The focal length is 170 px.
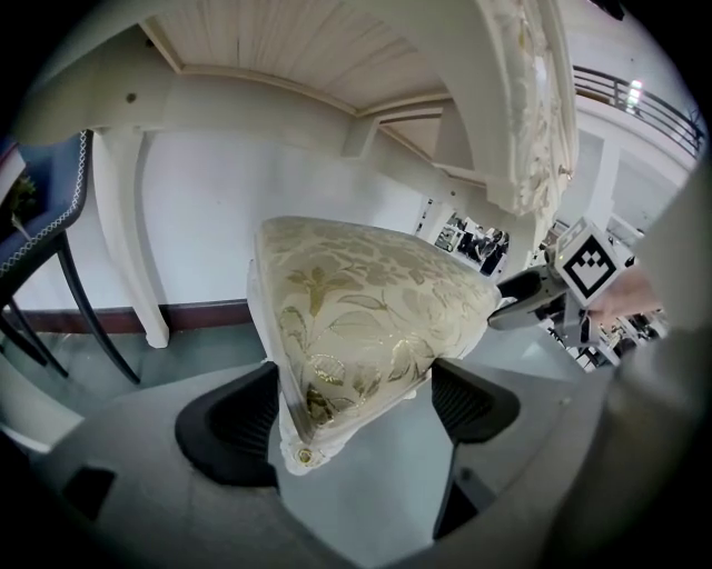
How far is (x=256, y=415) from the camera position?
72 millimetres

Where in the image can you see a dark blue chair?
(33,221)

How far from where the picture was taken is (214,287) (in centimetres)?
39.1

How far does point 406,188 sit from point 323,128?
0.355 m

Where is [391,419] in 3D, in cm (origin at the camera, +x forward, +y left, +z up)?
(40.5, -10.4, -41.1)

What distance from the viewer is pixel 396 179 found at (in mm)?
448

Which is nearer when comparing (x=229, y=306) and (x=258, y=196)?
(x=258, y=196)

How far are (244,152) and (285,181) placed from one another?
11.6 cm

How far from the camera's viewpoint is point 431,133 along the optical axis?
0.251 meters

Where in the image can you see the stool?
(357,311)

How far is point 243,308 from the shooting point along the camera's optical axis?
46.6 centimetres

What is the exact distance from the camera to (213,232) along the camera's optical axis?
323mm

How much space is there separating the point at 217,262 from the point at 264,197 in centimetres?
21.0

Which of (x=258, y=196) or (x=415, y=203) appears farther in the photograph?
(x=415, y=203)

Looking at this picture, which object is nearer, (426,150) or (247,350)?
(426,150)

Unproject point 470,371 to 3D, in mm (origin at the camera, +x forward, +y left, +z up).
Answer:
(79, -66, -53)

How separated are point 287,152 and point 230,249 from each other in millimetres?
276

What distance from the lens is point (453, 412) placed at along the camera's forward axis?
0.262 ft

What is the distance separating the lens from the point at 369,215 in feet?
1.772
